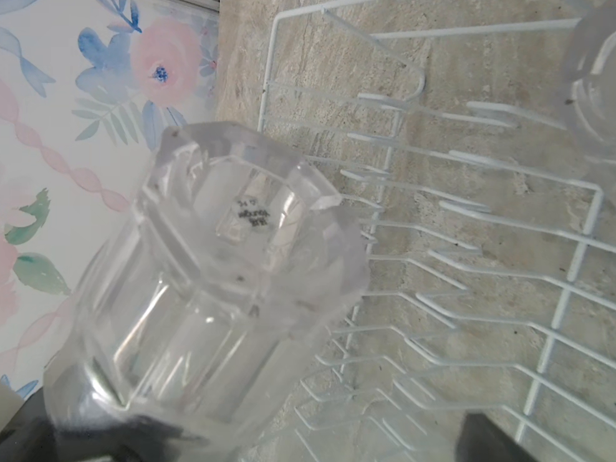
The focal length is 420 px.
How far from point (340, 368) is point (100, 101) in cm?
53.1

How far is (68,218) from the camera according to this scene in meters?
0.61

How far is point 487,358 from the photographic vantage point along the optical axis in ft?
1.00

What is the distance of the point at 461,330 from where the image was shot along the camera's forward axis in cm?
32.2

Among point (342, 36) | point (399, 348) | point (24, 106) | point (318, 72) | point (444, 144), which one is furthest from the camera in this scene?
point (24, 106)

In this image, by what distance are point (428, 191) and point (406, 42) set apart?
0.416ft

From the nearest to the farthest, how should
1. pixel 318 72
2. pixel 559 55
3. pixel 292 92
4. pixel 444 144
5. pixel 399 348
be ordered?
pixel 559 55, pixel 444 144, pixel 399 348, pixel 318 72, pixel 292 92

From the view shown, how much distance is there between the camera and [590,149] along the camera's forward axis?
0.15 metres

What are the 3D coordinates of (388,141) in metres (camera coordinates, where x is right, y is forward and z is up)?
(0.067, 0.376, 0.075)

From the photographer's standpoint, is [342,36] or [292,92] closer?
[342,36]

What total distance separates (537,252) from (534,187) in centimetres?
3.8

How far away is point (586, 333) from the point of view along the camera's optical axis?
261 mm

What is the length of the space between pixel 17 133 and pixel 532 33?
638 mm

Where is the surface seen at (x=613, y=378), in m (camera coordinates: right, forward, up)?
(0.160, 0.251, -0.072)

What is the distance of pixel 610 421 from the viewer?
0.813 feet

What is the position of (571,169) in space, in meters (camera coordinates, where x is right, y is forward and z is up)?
(0.153, 0.266, 0.035)

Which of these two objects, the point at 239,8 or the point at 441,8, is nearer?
the point at 441,8

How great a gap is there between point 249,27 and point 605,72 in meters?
0.55

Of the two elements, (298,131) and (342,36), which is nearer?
(342,36)

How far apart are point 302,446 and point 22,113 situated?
22.46 inches

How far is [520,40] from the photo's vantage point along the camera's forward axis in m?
0.29

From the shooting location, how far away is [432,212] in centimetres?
34.4

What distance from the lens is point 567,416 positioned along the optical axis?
26.8 cm
